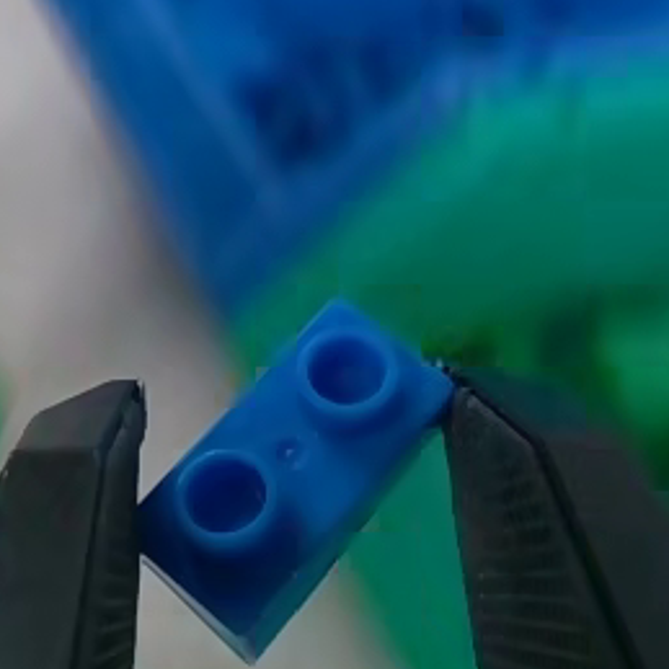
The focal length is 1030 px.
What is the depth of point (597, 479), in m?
0.073
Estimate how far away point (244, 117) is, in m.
0.210
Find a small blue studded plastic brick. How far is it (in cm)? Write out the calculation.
Location: (293, 463)
Edges: (183, 601), (395, 336)
Size in the image = sqrt((395 - 183)^2 + (601 - 336)^2) = 339 px
Real size ≈ 3.1 cm
Distance = focal length * real size / size in the image = 1030 * 3.1 / 339 = 9.4 cm
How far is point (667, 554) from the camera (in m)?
0.066
